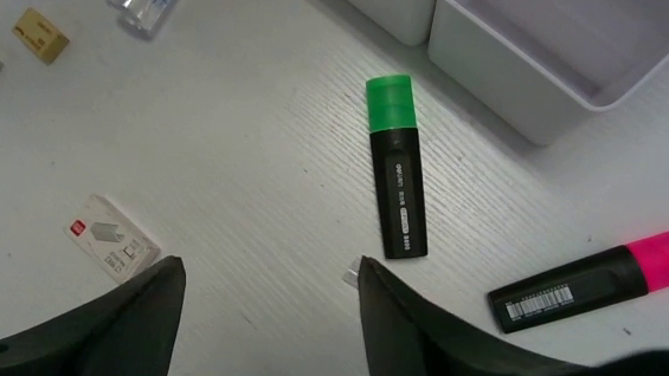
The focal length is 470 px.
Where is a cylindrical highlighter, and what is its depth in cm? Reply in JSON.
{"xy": [397, 155], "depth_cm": 26.0}
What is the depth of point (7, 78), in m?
0.33
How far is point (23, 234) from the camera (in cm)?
31.6
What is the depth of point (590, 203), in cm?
25.4
